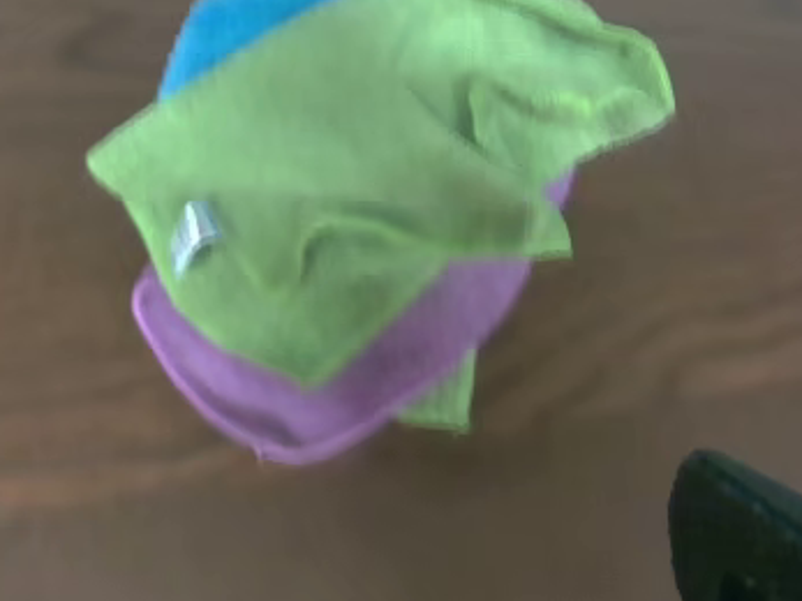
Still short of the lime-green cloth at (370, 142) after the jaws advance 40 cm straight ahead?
no
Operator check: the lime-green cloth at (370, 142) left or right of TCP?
right
